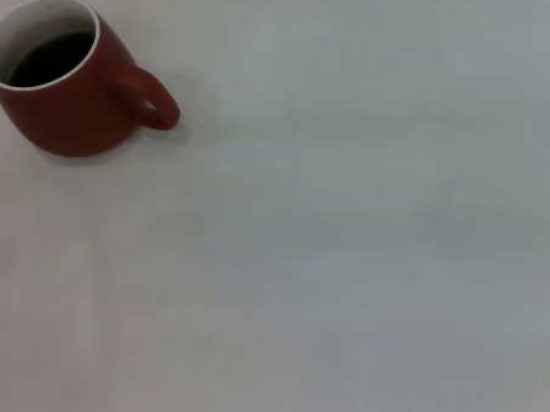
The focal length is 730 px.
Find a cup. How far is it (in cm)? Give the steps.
Pixel: (64, 104)
Edges: (20, 132), (121, 41)
Span in pixels = sqrt((121 - 20)^2 + (132 - 41)^2) = 136 px
True span ≈ 10.0 cm
Depth = focal length * true span / span in pixels = 730 * 10.0 / 136 = 53.7 cm
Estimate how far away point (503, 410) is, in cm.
45.3
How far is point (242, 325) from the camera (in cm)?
48.5
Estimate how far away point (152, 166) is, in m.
0.548
